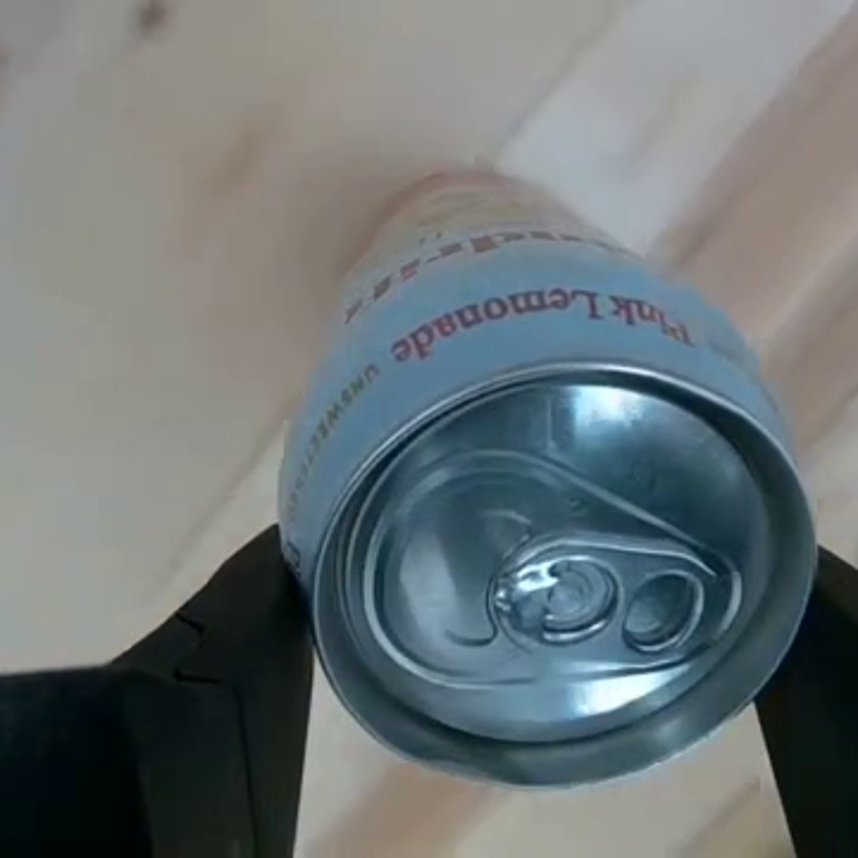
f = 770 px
- How wide is the can near (x=546, y=523), for grasping purposes? (Unit: mm) Reply in plain English.
- I'd estimate 60 mm.
